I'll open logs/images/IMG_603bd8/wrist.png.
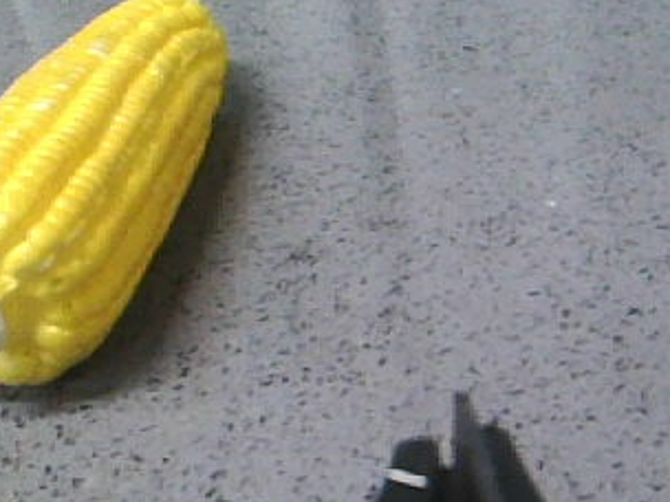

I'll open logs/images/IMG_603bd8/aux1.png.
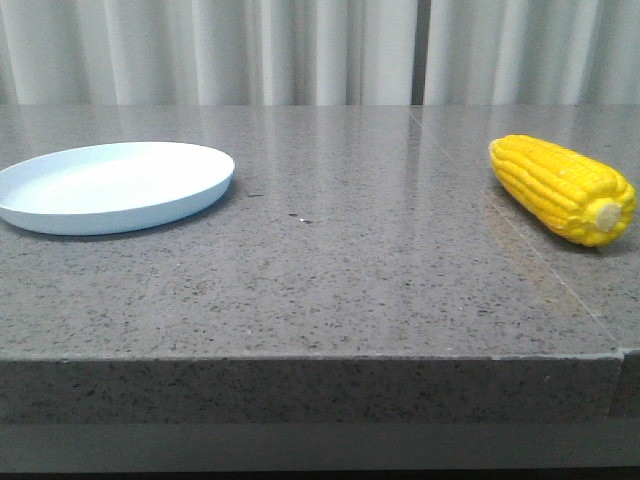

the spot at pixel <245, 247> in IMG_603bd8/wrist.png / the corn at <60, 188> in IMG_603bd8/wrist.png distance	6.3 centimeters
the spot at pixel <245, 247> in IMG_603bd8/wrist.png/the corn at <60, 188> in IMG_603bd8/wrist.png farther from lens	the spot at pixel <245, 247> in IMG_603bd8/wrist.png
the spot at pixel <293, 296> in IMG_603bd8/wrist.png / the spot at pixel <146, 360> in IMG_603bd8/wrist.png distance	3.7 centimeters
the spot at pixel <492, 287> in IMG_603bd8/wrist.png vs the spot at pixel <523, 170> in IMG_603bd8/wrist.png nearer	the spot at pixel <492, 287> in IMG_603bd8/wrist.png
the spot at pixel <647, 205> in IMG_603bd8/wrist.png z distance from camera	27.3 centimeters
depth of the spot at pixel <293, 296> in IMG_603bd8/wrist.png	26.3 centimeters
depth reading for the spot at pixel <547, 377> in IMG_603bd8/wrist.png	22.3 centimeters
